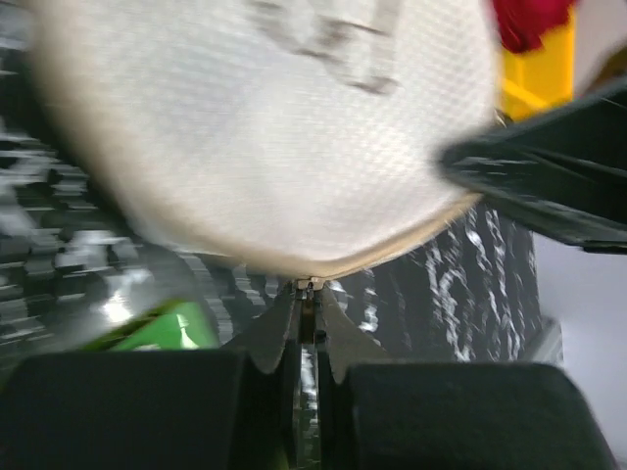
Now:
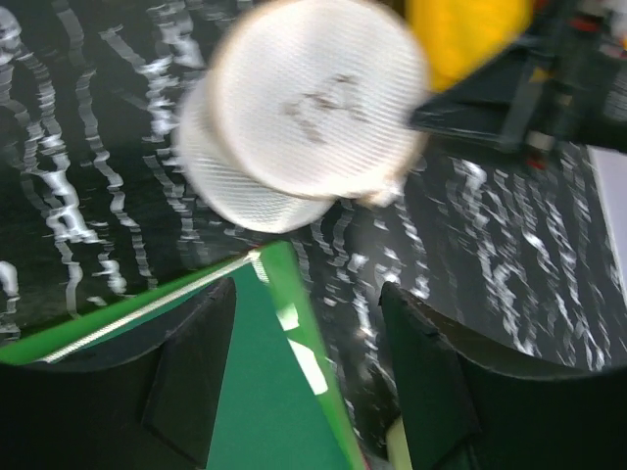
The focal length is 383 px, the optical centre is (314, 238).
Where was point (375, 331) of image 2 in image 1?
[320, 387]
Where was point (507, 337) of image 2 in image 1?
[449, 348]
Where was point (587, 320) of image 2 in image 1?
[510, 310]
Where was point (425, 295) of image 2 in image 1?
[374, 326]
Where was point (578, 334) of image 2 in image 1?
[503, 326]
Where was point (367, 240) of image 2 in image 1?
hidden
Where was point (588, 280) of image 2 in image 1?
[513, 270]
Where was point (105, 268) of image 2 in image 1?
out of view
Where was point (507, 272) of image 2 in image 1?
[451, 279]
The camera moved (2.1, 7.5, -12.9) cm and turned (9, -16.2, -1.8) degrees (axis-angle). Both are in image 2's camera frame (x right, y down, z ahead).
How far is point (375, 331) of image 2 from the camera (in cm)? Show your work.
Match in image 1: (320, 387)
Lens distortion: small
Without the rotation = (320, 387) rotated by (-9, 16.2, 1.8) degrees = (431, 473)
Shift in y = 473 - 331 = 142 px
Pixels from centre = 473 - 238 = 235 px
Depth = (focal length * move down - pixels from centre * move ahead) / shift = (383 * 7.5 - 235 * (-12.9)) / 142 = (2872.5 - (-3031.5)) / 142 = 5904 / 142 = 41.6 cm
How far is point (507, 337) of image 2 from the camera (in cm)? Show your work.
Match in image 1: (449, 348)
Lens distortion: small
Without the rotation = (449, 348) rotated by (-9, 16.2, 1.8) degrees = (598, 450)
Shift in y = 450 - 337 = 113 px
Pixels from centre = 450 - 238 = 212 px
Depth = (focal length * move down - pixels from centre * move ahead) / shift = (383 * 7.5 - 212 * (-12.9)) / 113 = (2872.5 - (-2734.8)) / 113 = 5607.3 / 113 = 49.6 cm
